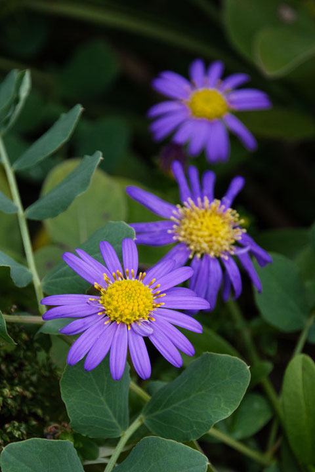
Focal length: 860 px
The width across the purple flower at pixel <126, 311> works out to 0.034 m.
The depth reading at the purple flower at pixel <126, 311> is 0.176 m.
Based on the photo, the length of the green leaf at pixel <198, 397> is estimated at 0.024 m.
